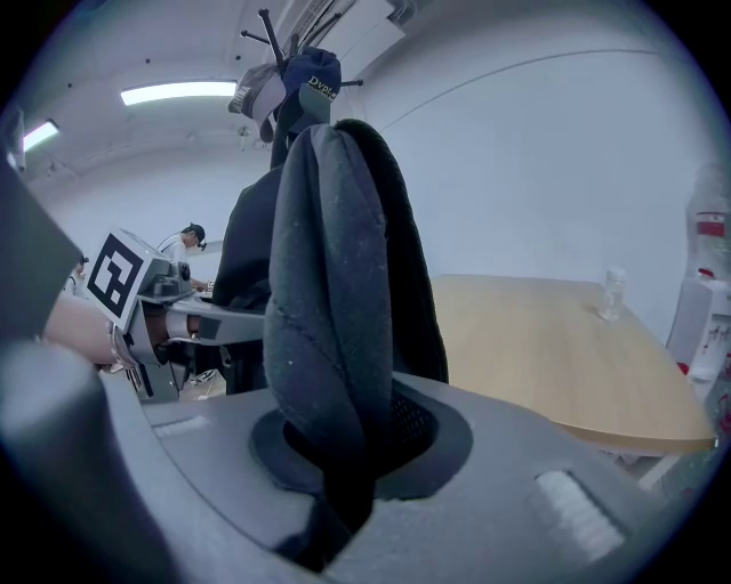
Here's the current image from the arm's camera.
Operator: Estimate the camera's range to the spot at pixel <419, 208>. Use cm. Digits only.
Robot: 124.9
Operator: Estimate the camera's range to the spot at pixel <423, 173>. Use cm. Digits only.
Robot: 114.4
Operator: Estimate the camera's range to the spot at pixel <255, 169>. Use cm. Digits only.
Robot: 221.2
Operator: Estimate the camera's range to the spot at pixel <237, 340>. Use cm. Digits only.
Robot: 13.4
